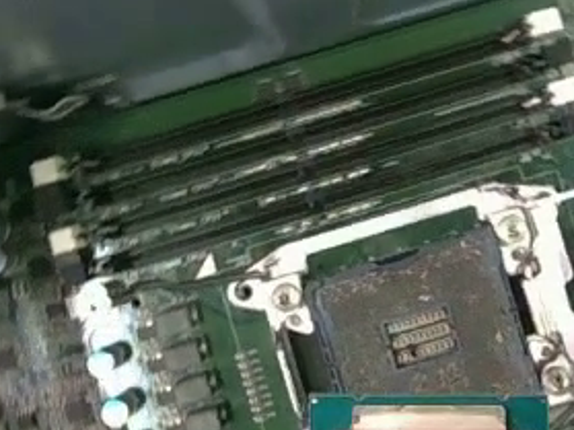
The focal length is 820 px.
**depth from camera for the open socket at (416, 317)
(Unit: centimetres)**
24.3 centimetres

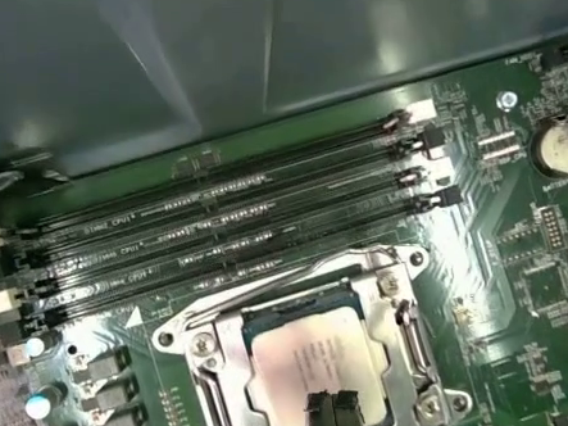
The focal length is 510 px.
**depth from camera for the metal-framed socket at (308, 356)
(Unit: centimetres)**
17.5 centimetres

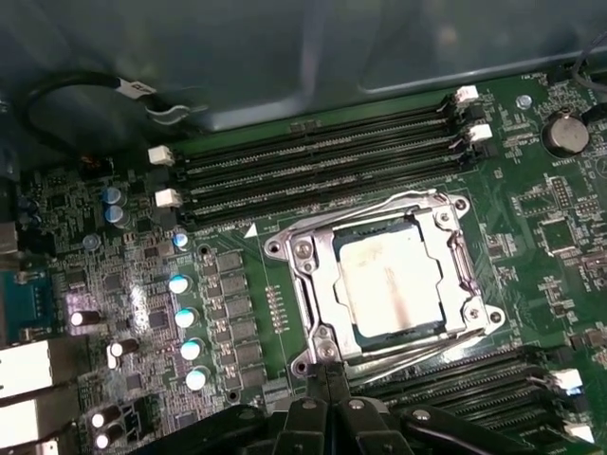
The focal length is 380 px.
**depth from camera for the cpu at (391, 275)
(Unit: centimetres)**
17.0 centimetres

